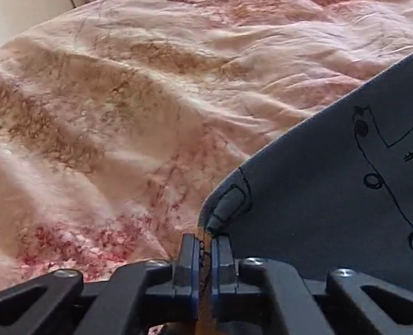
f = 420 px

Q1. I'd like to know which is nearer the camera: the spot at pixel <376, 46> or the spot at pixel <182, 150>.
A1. The spot at pixel <182, 150>.

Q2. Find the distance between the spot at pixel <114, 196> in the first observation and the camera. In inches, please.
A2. 11.5 inches.

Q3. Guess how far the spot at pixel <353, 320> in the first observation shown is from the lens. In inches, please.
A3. 3.0 inches.

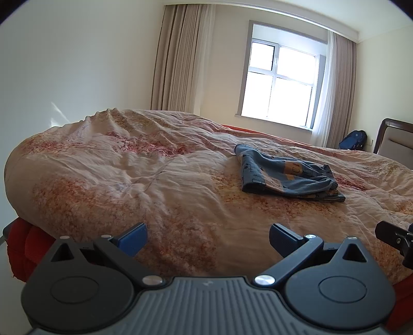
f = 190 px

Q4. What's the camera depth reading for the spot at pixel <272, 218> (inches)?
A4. 10.2 inches.

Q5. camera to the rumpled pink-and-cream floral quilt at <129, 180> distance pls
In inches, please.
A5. 12.2 inches.

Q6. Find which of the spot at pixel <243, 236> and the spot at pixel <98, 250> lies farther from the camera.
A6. The spot at pixel <243, 236>.

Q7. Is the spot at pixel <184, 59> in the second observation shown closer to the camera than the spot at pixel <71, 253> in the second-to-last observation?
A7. Nope.

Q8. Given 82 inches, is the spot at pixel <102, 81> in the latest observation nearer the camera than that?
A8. Yep.

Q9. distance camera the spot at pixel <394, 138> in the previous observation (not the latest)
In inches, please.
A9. 6.7 inches.

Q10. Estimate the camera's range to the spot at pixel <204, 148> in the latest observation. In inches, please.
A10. 20.0 inches.

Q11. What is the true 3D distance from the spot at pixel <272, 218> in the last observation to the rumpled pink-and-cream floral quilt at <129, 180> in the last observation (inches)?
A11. 9.5 inches.

